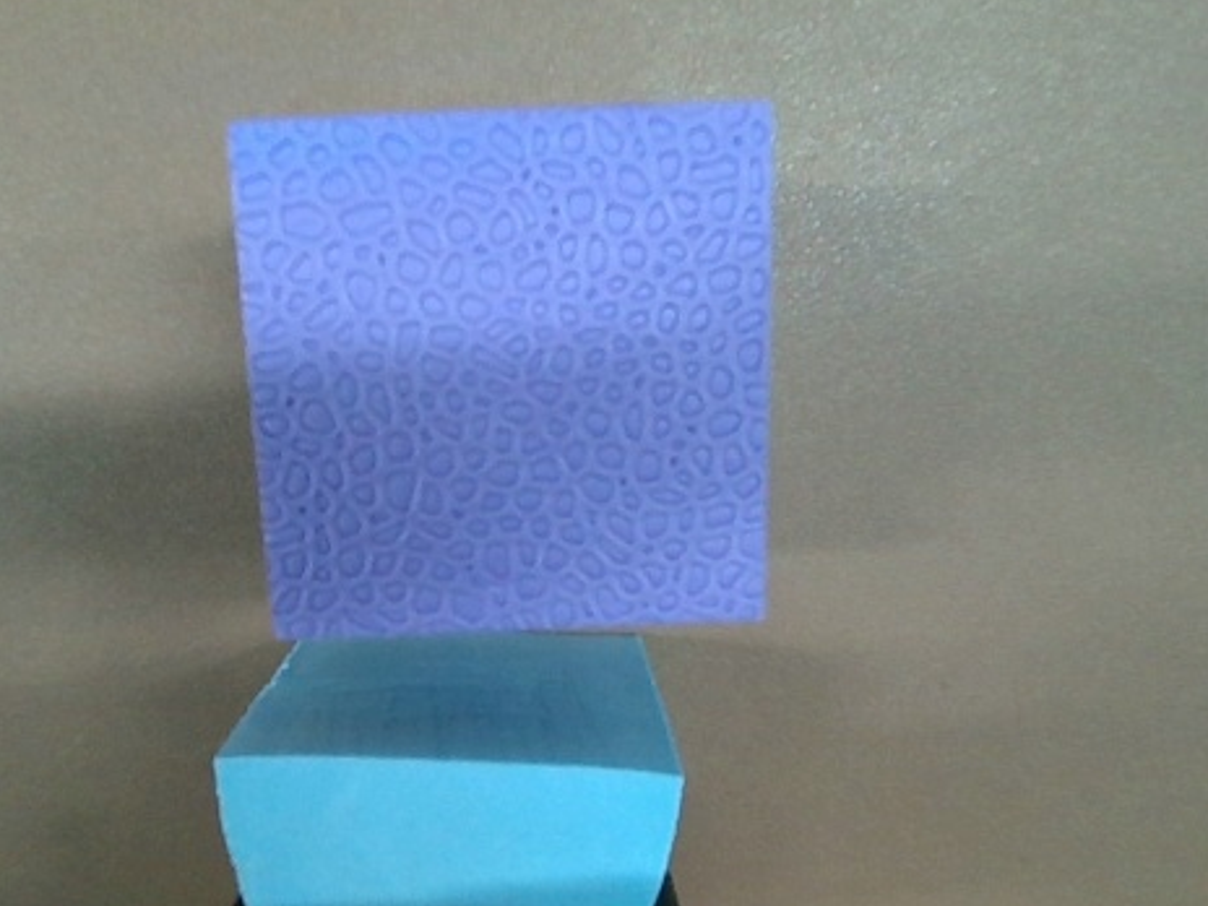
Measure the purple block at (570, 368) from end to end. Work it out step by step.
Actual size ≈ 5.7 cm
Edges: (251, 380), (766, 361)
Size in the image = √((766 − 251)² + (380 − 361)²) = 515 px
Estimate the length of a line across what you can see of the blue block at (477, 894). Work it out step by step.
Actual size ≈ 5.6 cm
Edges: (243, 894), (657, 894)
Size in the image = 657 − 243 = 414 px
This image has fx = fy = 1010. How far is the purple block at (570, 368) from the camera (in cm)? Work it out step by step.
Depth = focal length × actual size / size in the image = 1010 × 5.7 / 515 = 11.2 cm
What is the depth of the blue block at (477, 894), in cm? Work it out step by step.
Depth = focal length × actual size / size in the image = 1010 × 5.6 / 414 = 13.7 cm
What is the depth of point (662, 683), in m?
0.19
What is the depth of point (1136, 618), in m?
0.19
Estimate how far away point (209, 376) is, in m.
0.17
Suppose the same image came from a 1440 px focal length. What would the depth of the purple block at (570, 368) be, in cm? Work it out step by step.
Depth = focal length × actual size / size in the image = 1440 × 5.7 / 515 = 15.9 cm
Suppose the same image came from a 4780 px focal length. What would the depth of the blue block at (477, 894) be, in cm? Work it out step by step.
Depth = focal length × actual size / size in the image = 4780 × 5.6 / 414 = 64.7 cm
